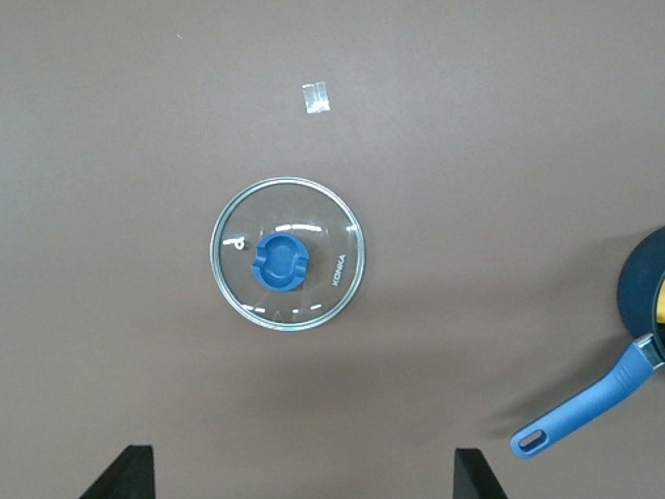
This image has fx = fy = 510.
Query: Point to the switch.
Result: I don't see a switch.
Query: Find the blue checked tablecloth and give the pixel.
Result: I don't see any blue checked tablecloth in this image.
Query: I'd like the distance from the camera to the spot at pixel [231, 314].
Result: 581 mm
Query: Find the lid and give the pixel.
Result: [286, 269]
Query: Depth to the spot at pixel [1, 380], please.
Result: 606 mm
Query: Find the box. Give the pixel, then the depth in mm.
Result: The camera can't see the box from here.
